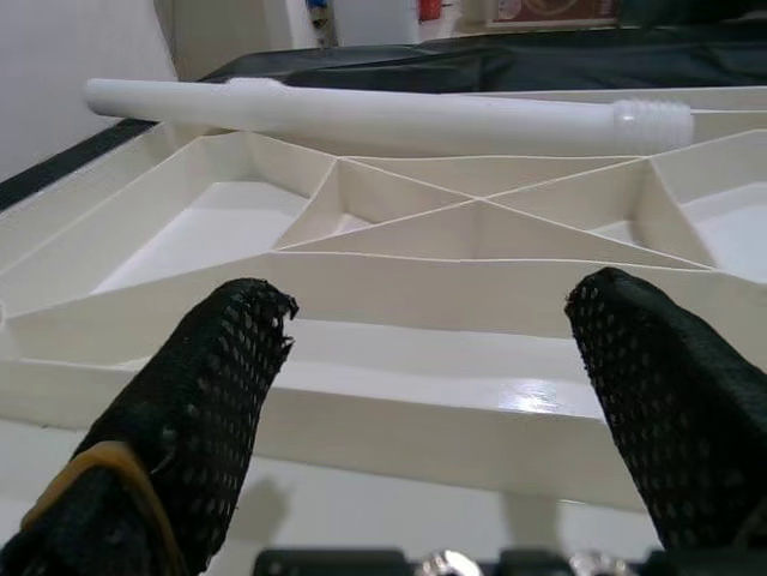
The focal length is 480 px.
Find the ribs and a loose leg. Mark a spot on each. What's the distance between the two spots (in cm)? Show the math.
Ribs: pixel (479, 229), depth ≈ 22.7 cm
Loose leg: pixel (384, 114), depth ≈ 30.0 cm
Gap across the image ≈ 9.2 cm
Depth gap = 30.0 - 22.7 = 7.3 cm
Distance = √(gap across the image² + depth gap²) = √(9.2² + 7.3²) = 11.7 cm
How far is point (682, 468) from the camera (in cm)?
6.6
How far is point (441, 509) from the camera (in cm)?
14.1
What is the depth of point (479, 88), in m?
0.52
